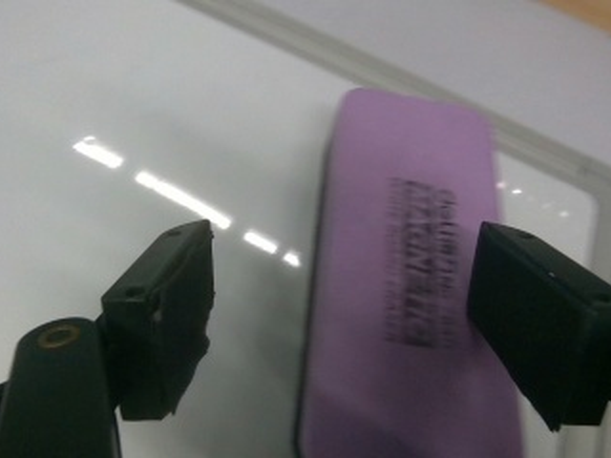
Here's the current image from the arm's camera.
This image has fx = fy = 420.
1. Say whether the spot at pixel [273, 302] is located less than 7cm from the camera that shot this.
no
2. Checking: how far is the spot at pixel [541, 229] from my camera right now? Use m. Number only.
0.155
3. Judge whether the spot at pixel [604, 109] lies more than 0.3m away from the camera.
no
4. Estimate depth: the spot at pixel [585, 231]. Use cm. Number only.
15.7
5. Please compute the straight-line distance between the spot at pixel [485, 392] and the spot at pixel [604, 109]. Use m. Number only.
0.186
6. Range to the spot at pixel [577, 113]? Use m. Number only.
0.198
